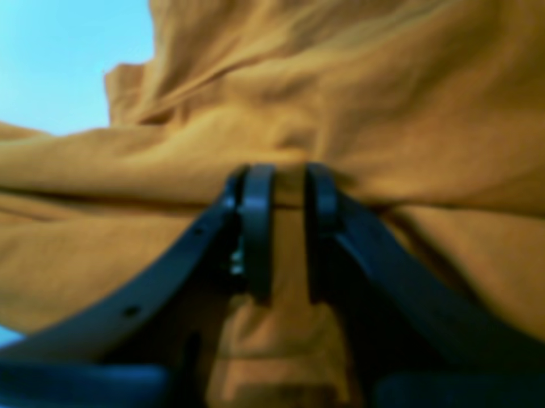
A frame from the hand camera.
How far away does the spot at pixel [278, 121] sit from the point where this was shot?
Its depth is about 12.1 cm.
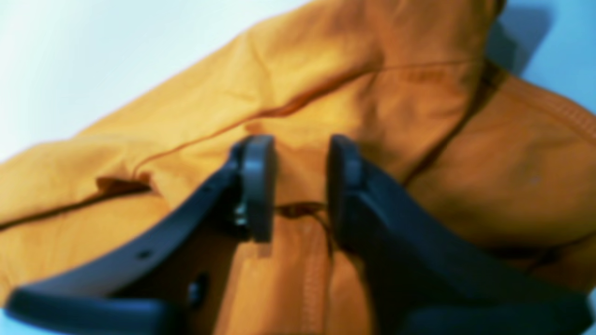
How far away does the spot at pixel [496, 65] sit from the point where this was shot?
Its depth is about 12.2 cm.
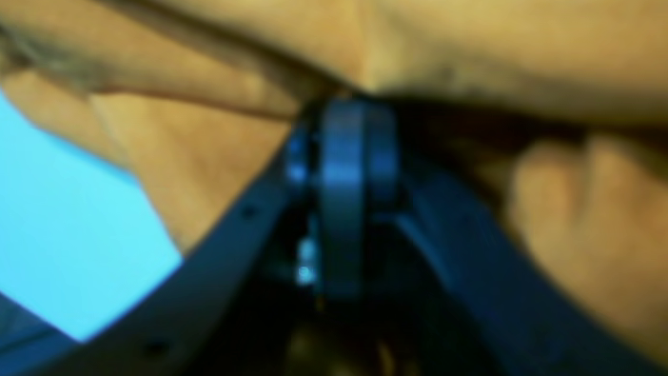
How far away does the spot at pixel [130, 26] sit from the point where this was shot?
Its depth is about 12.8 cm.
